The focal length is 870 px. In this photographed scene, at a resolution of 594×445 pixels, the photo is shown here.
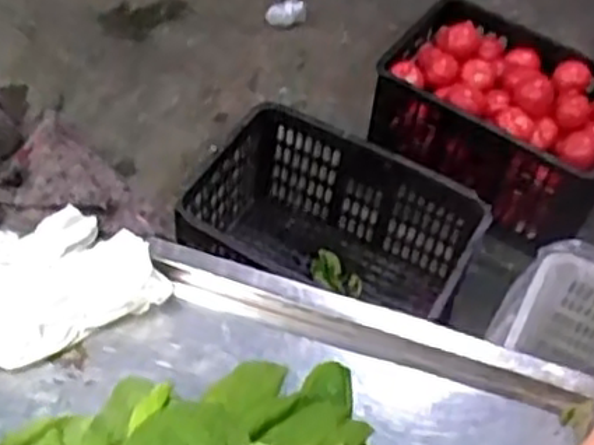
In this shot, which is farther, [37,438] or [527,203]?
[527,203]

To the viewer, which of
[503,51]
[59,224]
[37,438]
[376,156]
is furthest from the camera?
[503,51]

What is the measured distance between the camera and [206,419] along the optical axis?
53.4cm

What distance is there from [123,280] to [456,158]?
1.147 m

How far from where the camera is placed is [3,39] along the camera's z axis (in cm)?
177.8

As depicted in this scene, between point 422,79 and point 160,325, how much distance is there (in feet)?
3.833

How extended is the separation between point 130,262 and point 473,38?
51.13 inches

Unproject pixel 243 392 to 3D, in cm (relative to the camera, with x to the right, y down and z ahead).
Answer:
(-3.6, 11.6, 58.5)

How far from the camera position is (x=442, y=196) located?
1.669 metres

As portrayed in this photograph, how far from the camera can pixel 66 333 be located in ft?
2.025

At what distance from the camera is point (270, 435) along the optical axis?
55.1cm

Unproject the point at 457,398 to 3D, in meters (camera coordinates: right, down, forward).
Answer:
(0.117, 0.128, 0.628)

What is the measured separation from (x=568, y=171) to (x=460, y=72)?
30.2cm

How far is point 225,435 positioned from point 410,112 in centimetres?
123.8

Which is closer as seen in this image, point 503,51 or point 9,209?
point 9,209

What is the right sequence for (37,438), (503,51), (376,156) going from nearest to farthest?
1. (37,438)
2. (376,156)
3. (503,51)

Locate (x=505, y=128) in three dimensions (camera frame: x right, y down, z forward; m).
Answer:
(0.387, -0.175, 1.621)

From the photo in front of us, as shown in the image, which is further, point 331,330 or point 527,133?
point 527,133

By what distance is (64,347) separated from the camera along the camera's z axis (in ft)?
2.031

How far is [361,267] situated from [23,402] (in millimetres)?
1090

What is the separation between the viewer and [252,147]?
1.627 m

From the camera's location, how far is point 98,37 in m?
2.015

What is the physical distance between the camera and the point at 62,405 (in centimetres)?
59.9
